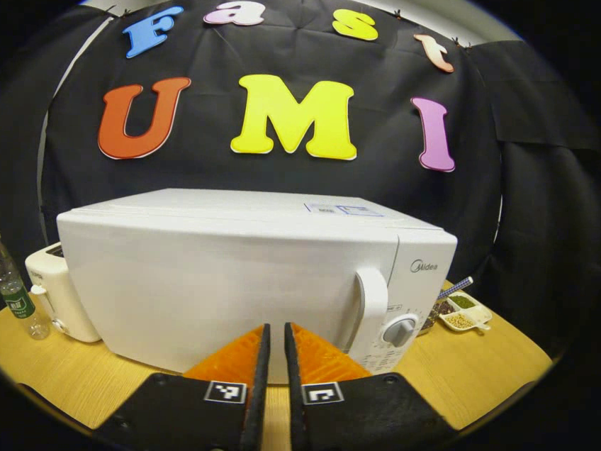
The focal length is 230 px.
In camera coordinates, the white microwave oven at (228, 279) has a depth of 15 cm.
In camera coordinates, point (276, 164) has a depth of 56 cm.
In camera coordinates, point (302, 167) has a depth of 57 cm.
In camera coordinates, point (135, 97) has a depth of 42 cm.
